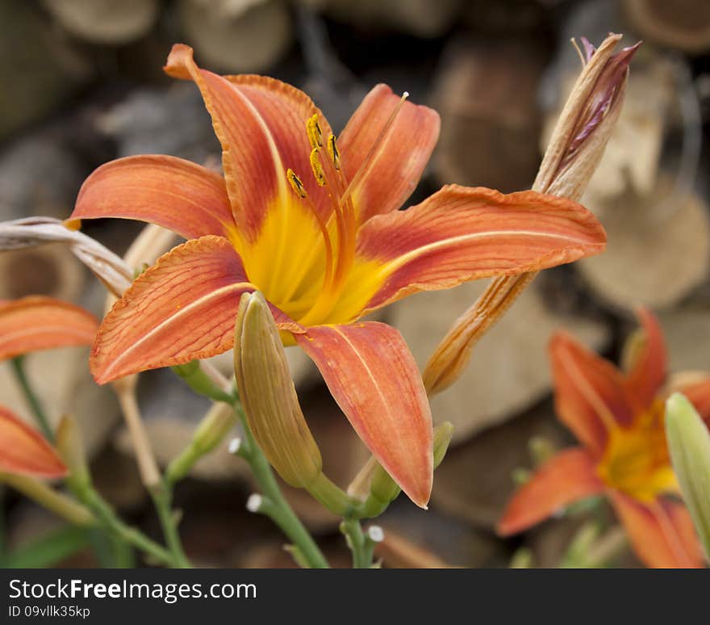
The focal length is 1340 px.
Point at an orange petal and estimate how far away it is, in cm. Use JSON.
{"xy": [474, 238], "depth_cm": 28.7}
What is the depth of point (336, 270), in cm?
30.6
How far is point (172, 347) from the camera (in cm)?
26.4
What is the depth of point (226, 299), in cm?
27.6
